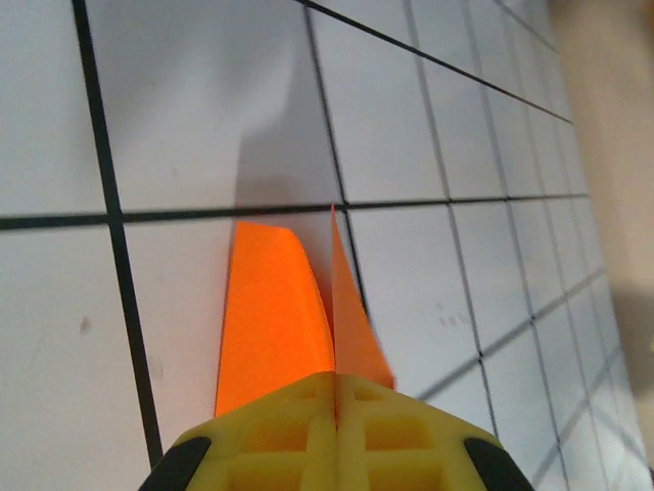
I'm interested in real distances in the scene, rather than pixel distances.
1. distance the spot at pixel (115, 464) and the spot at pixel (38, 20)
121 millimetres
2. Can you estimate how far the spot at pixel (266, 430) is from the spot at pixel (562, 119)?
571 millimetres
3. how far away is the spot at pixel (52, 247) from the spot at pixel (379, 81)
182 millimetres
